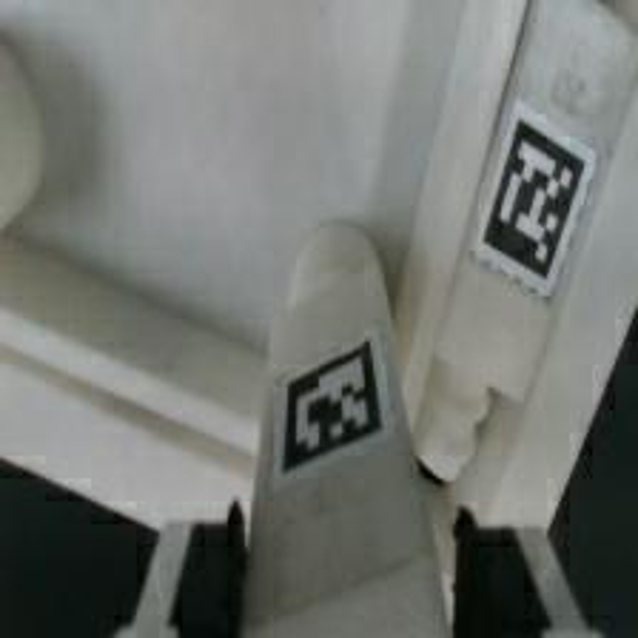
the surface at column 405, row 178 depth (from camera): 14.0 cm
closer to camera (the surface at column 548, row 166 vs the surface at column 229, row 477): the surface at column 548, row 166
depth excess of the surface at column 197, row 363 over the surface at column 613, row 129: 2.5 cm
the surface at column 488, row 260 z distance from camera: 12.3 cm
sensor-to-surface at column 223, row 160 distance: 13.8 cm
